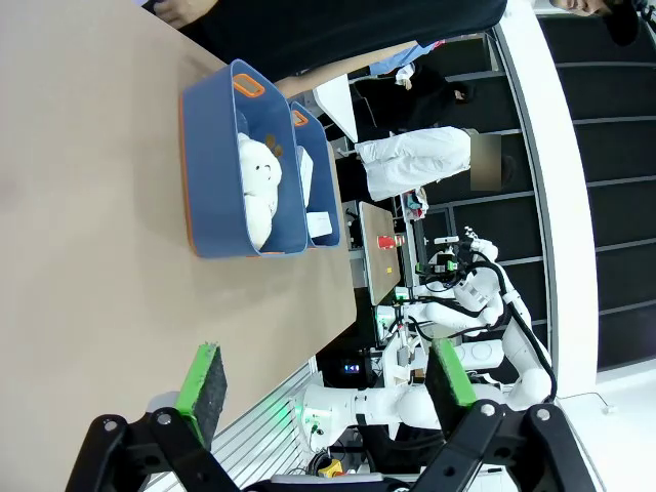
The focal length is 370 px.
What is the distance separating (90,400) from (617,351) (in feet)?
16.967

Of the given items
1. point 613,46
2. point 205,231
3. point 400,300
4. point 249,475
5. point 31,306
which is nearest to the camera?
point 31,306

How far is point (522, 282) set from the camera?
13.837ft

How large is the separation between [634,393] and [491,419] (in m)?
4.973

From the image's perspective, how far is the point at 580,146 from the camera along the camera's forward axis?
3.642m

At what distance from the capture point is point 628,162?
338.0 centimetres

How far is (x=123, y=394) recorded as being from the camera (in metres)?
0.326

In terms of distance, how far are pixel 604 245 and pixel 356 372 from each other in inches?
135.21

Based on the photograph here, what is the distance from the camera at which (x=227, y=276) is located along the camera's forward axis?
0.545 meters

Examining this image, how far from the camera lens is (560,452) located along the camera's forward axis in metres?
0.077

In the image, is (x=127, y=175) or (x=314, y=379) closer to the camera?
(x=127, y=175)

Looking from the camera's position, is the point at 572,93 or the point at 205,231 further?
the point at 572,93

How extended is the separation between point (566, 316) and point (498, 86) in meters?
3.072

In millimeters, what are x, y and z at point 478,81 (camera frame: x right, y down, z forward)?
(2027, -2294, 4375)

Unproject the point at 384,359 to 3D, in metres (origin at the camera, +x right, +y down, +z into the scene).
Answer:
(0.347, 0.654, 2.179)

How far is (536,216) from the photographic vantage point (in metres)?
4.127

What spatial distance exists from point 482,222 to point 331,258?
3923 mm

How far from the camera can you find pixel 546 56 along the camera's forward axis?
3727 millimetres

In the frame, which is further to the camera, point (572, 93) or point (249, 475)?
point (572, 93)

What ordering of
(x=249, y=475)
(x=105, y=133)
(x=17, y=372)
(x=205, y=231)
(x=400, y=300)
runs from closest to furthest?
1. (x=17, y=372)
2. (x=105, y=133)
3. (x=205, y=231)
4. (x=249, y=475)
5. (x=400, y=300)

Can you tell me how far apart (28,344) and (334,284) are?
2.756 feet

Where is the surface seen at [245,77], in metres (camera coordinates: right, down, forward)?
(-0.126, -0.266, 0.516)

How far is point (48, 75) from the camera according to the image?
0.263 meters
